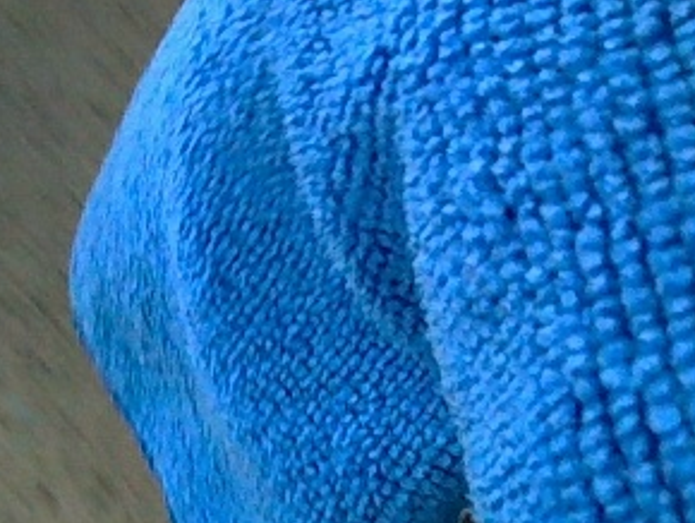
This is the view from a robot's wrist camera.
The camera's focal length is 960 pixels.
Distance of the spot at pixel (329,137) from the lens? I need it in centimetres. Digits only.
7.7
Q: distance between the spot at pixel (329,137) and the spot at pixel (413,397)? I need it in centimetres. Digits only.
2.8
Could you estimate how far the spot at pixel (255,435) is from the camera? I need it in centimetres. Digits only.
10.6
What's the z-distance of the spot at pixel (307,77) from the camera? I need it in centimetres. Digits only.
8.1
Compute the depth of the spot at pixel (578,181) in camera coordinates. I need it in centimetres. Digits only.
5.9
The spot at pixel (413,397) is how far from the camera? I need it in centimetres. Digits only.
9.2
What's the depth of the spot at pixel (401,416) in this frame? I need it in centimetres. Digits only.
9.4
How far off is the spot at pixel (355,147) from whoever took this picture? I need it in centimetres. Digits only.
7.5
